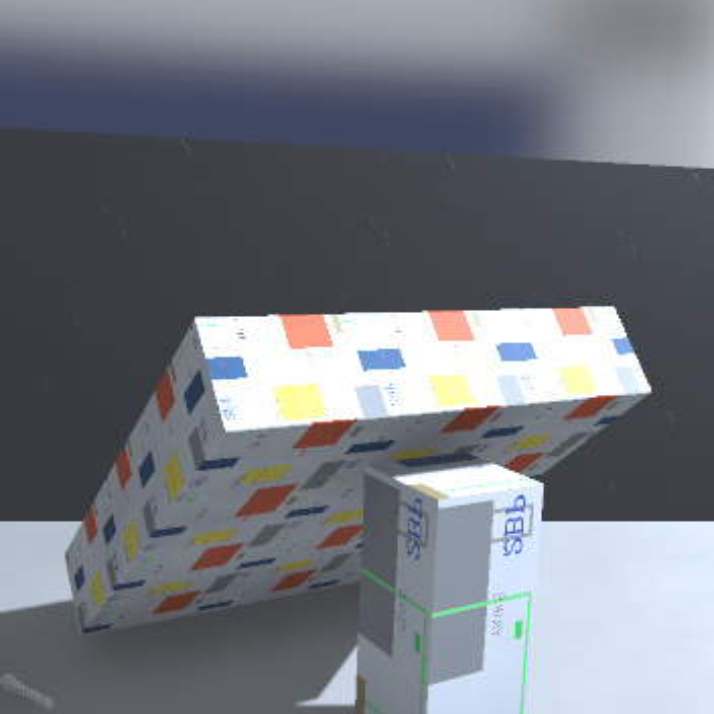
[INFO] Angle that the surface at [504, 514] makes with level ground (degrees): 90°
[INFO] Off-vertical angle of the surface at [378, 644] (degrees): 0°
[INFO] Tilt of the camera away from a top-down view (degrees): 81°
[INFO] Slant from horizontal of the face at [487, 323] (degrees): 51°
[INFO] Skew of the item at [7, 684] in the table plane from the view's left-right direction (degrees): 39°
